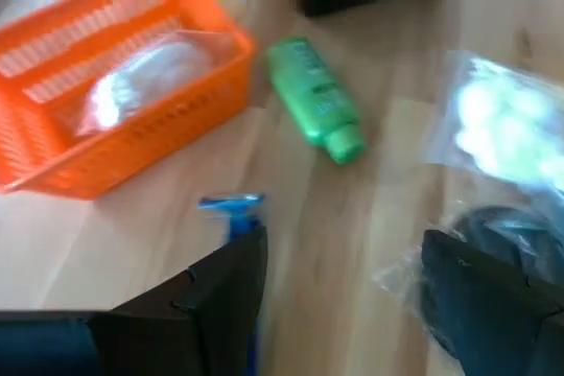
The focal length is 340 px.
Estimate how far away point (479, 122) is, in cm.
21.6
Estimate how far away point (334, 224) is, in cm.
21.0
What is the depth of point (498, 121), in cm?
21.1
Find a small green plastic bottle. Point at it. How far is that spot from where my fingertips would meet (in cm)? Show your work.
Where the fingertips would meet: at (346, 250), depth ≈ 11.0 cm
Small green plastic bottle: at (316, 96), depth ≈ 21.7 cm
Ahead = object depth - fingertip depth = 21.7 - 11.0 = 10.7 cm
Right of the fingertips ≈ -0.9 cm
Down from the fingertips ≈ -7.9 cm
Total distance = √(ahead² + right² + down²) = √(10.7² + (-0.9)² + (-7.9)²) = 13.3 cm
